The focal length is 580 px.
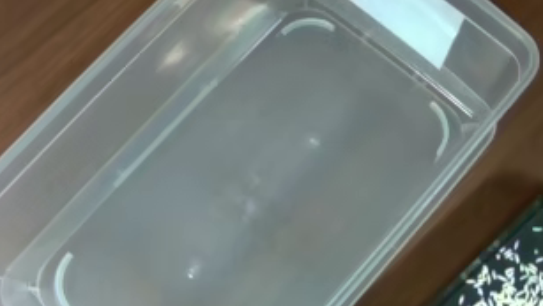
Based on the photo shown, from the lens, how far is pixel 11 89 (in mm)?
454

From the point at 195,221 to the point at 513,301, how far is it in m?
0.22

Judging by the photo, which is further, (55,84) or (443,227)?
(55,84)

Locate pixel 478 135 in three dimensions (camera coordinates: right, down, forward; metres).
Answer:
(0.108, -0.009, 0.294)

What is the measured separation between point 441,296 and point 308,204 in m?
0.11

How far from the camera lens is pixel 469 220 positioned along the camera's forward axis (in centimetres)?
37.3

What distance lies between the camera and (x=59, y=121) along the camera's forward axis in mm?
327

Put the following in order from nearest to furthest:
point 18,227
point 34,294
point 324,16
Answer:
point 18,227, point 34,294, point 324,16

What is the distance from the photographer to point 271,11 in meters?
0.42

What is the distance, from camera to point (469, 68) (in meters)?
0.35

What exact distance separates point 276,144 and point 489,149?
14.7 cm

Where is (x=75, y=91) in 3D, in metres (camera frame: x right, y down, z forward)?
(-0.106, -0.033, 0.326)

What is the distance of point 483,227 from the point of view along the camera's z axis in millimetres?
371

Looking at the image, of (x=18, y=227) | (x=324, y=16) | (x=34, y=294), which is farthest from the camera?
(x=324, y=16)

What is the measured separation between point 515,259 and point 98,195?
0.933 feet

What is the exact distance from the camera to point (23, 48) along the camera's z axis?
46.3cm

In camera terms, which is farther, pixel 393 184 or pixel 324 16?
pixel 324 16

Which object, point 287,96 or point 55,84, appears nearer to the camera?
point 287,96

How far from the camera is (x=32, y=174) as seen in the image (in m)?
0.34

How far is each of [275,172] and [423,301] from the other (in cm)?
13.3

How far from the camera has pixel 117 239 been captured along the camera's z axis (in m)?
0.40

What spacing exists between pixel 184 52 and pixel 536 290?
272 mm

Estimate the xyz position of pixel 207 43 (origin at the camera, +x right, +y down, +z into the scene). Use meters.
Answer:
(-0.041, -0.072, 0.391)
